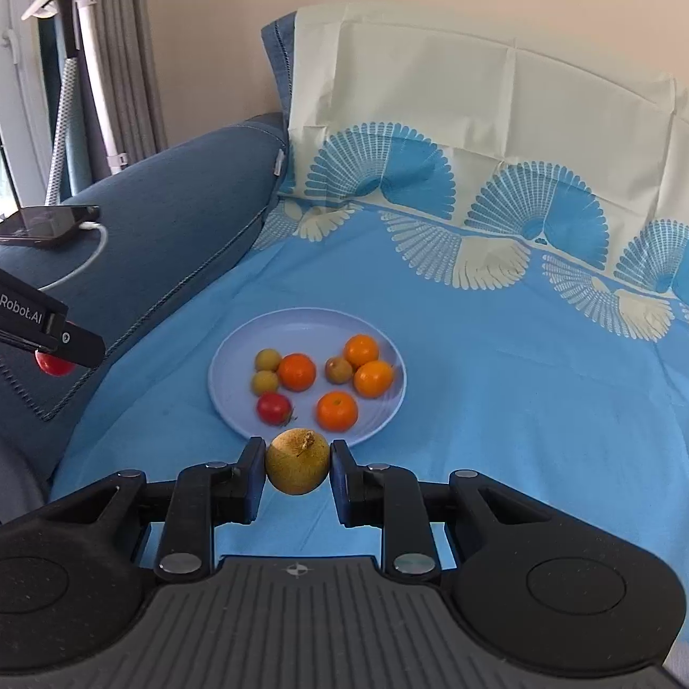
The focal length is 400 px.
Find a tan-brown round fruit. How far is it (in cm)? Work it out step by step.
Location: (298, 461)
Edge pixels: (297, 429), (297, 495)
Size in the image = 495 - 429 = 66 px
Actual size ~ 2.2 cm
Distance from the camera = focal length * actual size / size in the image = 400 * 2.2 / 66 = 13.3 cm
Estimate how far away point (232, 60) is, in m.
0.75
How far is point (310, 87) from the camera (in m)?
0.58
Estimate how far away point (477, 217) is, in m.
0.58
